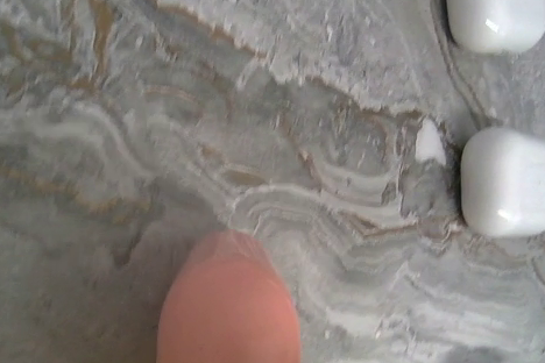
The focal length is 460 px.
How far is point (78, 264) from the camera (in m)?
0.100
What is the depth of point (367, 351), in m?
0.156
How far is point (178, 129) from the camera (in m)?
0.115
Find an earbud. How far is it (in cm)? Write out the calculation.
Pixel: (509, 183)
Edge pixels: (510, 129), (510, 236)
Span in pixels = 236 - 129 = 107 px
Actual span ≈ 4.3 cm
Depth = focal length * actual span / span in pixels = 460 * 4.3 / 107 = 18.5 cm
